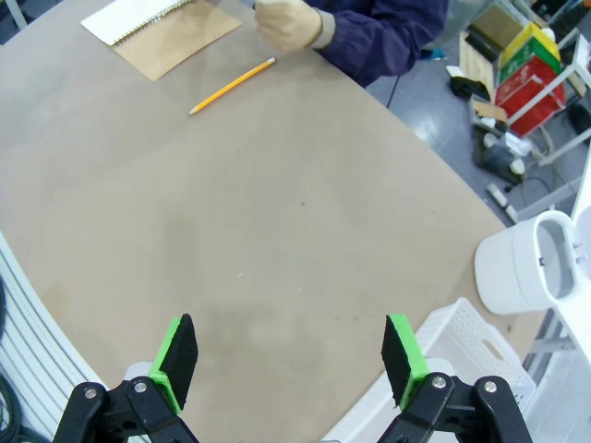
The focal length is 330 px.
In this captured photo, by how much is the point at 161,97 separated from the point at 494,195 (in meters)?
1.724

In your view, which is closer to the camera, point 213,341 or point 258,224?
point 213,341

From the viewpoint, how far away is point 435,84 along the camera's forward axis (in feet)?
5.869

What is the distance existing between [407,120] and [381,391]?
159.0 cm

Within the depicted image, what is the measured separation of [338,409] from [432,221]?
12.08 inches

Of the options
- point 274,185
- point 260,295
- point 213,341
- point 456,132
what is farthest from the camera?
point 456,132

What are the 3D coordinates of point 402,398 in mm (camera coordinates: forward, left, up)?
(101, -36, -57)

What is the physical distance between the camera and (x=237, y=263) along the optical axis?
42.3 cm

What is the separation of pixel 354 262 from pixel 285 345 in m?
0.144

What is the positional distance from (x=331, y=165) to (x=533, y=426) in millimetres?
1701

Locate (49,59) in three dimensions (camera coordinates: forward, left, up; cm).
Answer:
(45.8, 47.3, 32.9)

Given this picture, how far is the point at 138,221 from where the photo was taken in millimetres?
414

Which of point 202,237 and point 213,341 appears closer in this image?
point 213,341

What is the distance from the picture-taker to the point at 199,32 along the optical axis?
520 mm

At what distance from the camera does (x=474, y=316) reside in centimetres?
38.2

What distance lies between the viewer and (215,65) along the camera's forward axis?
503 mm

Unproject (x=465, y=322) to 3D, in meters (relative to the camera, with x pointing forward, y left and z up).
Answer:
(0.401, -0.229, -0.124)

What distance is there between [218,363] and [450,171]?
18.37 inches

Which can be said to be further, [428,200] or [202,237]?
[428,200]

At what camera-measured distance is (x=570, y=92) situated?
1967mm

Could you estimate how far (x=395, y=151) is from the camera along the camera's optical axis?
20.23 inches

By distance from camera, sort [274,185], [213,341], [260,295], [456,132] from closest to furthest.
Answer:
1. [213,341]
2. [260,295]
3. [274,185]
4. [456,132]

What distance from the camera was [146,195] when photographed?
1.397ft
